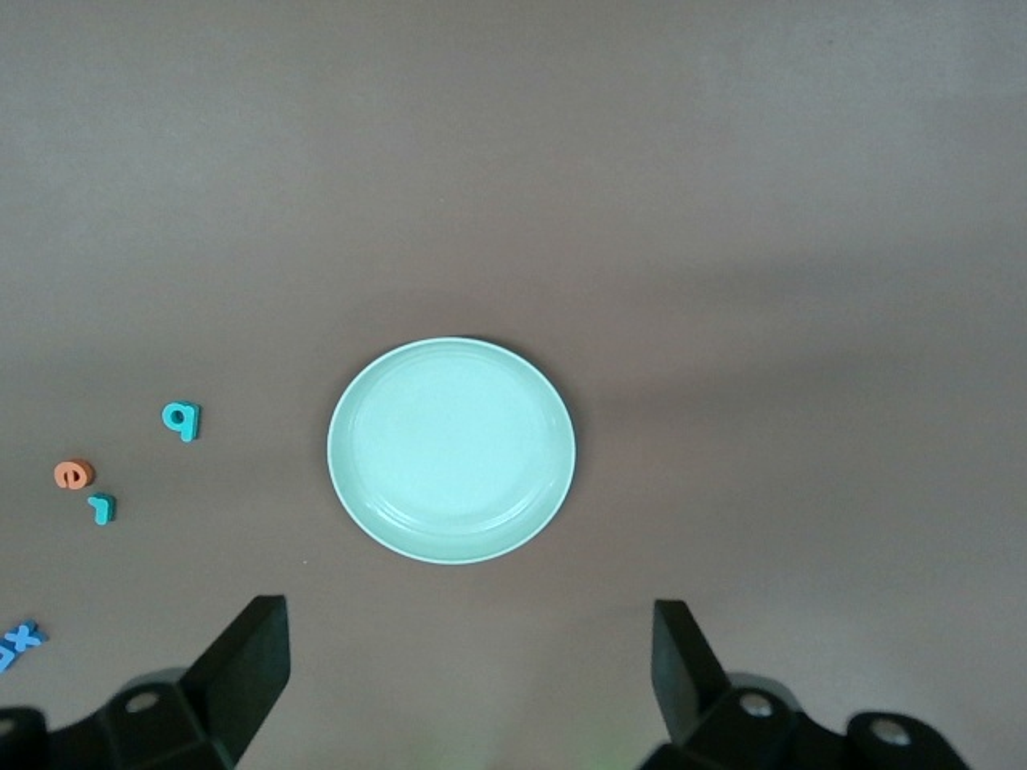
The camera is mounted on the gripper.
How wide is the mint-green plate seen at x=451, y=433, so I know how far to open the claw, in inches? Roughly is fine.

Best guess: 8 in.

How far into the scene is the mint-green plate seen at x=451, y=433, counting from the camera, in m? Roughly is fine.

Close to 0.52 m.

